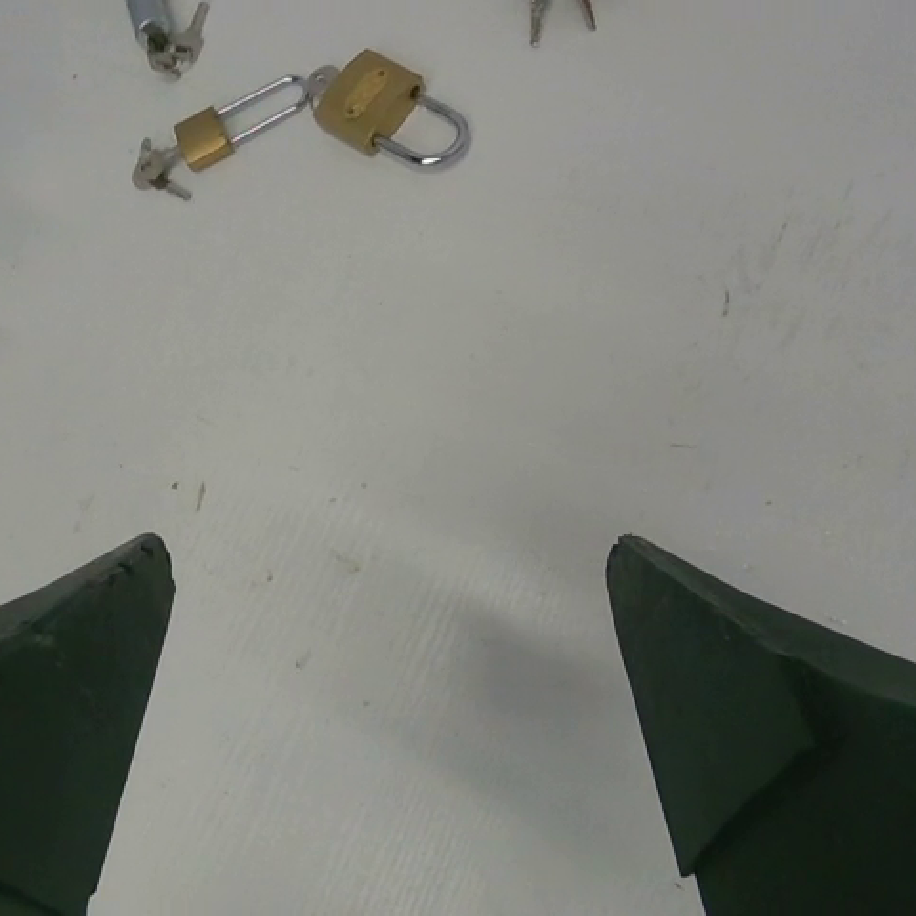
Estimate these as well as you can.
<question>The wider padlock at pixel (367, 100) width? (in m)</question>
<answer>0.048</answer>
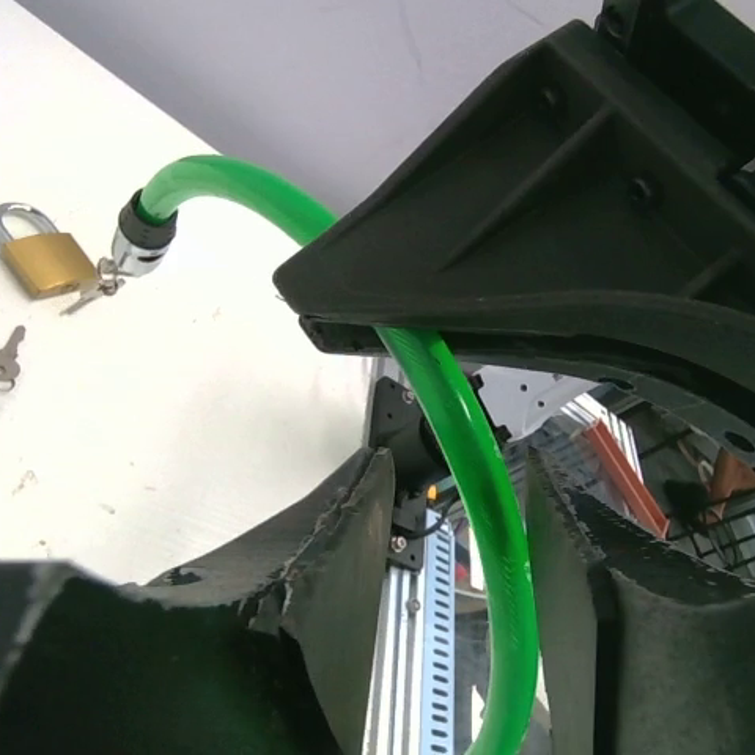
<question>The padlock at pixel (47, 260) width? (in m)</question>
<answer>0.042</answer>
